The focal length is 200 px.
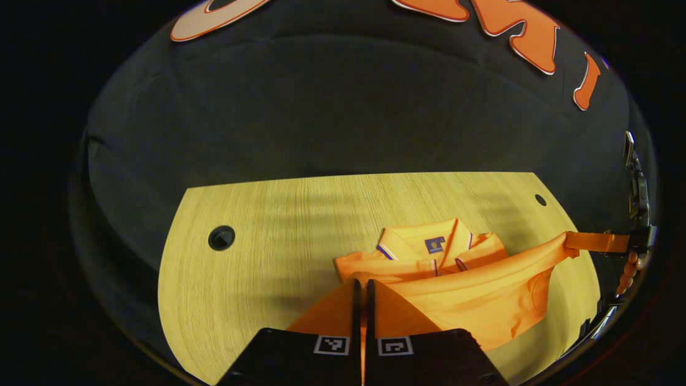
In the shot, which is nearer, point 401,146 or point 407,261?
point 407,261

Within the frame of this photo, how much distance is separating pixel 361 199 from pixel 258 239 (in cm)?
20.8

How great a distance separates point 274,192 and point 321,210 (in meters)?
0.111

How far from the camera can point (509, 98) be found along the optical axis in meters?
0.251

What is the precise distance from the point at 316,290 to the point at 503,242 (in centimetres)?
37.2

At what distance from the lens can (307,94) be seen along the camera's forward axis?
264 mm

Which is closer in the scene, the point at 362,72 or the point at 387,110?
the point at 362,72

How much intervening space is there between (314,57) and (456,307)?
43.9 centimetres

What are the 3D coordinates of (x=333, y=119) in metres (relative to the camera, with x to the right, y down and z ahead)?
(-0.017, -0.137, 0.307)

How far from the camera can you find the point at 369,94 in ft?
0.889

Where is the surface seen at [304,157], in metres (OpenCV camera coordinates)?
(-0.074, -0.077, 0.369)

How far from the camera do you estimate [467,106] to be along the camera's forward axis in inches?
11.20

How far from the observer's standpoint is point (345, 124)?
31.7 centimetres

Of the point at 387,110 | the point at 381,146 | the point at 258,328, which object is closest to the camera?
the point at 258,328

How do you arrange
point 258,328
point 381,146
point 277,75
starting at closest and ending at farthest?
point 258,328 < point 277,75 < point 381,146

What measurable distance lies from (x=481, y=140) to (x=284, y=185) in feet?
1.486

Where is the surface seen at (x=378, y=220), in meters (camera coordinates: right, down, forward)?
(0.063, 0.055, 0.342)

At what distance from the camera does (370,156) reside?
0.385 m

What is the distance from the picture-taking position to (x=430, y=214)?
353 millimetres

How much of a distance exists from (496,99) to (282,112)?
40.6 cm

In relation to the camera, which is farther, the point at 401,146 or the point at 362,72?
the point at 401,146

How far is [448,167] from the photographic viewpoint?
437mm

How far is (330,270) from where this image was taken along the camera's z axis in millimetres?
272
